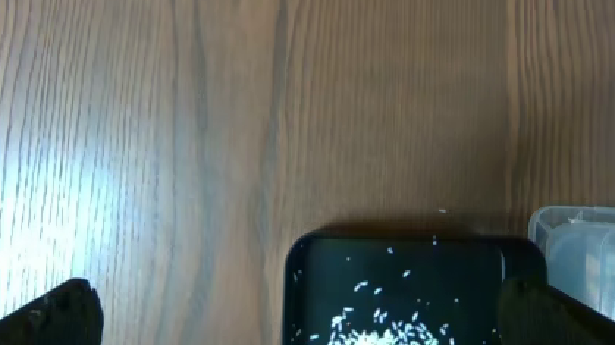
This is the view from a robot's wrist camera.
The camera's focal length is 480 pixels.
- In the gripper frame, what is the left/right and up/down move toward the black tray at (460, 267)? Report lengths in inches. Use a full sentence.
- The sideways and vertical offset from the gripper's axis to the black tray at (460, 267) is 5.1 inches to the right and 7.2 inches down.
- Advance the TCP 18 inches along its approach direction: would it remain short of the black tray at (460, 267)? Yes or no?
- no
